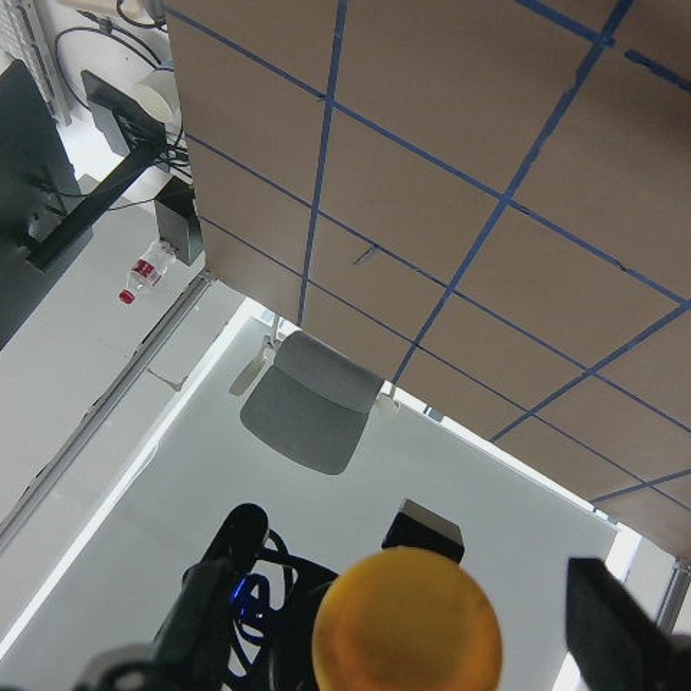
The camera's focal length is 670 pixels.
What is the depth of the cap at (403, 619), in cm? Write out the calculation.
Actual span ≈ 4.6 cm
Edge pixels: (315, 619), (497, 619)
Span in pixels = 497 − 315 = 182 px
Distance from the camera = focal length × actual span ÷ span in pixels = 670 × 4.6 ÷ 182 = 16.9 cm
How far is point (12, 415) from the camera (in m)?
2.39
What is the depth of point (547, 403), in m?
1.15
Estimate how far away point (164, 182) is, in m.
1.36
